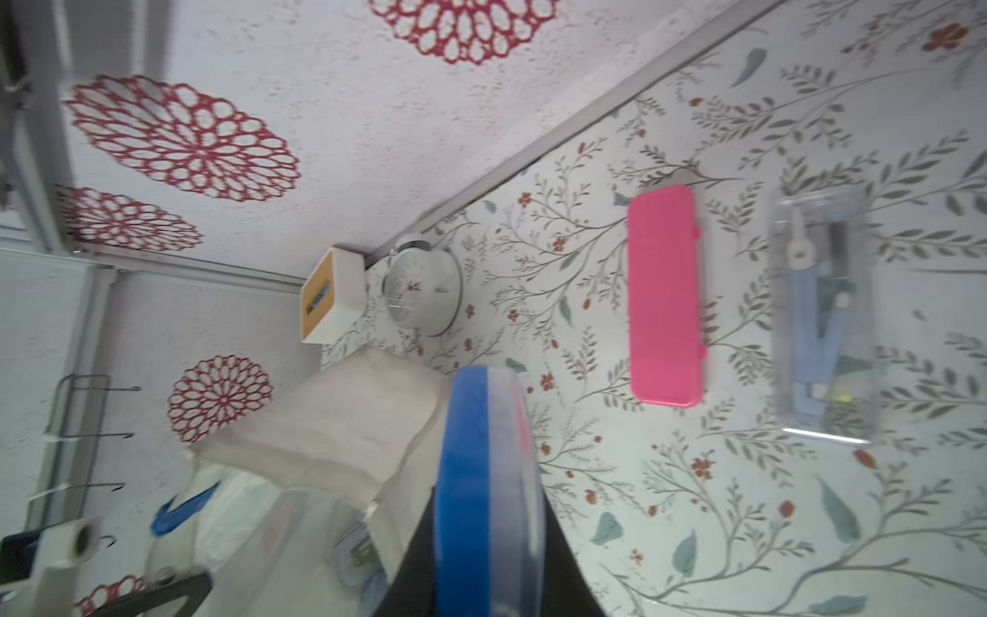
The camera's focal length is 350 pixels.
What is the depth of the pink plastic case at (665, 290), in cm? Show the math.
True size ≈ 16.1 cm
Edges: (663, 188), (669, 406)
Size in the image = √((669 − 663)² + (406 − 188)²) = 218 px
Distance from the camera = focal length × true size / size in the image = 350 × 16.1 / 218 = 25.8 cm
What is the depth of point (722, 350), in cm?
25.2
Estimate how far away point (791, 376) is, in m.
0.222
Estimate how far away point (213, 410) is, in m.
0.686
